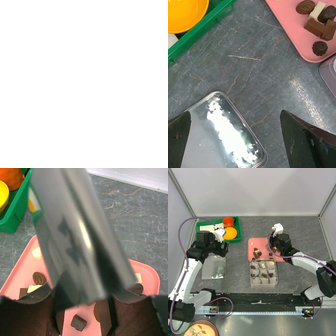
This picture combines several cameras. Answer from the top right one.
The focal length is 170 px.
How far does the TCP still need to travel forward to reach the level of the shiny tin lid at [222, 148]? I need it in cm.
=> Roughly 5.3 centimetres ahead of the tips.
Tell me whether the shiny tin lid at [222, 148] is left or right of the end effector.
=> Looks like left.
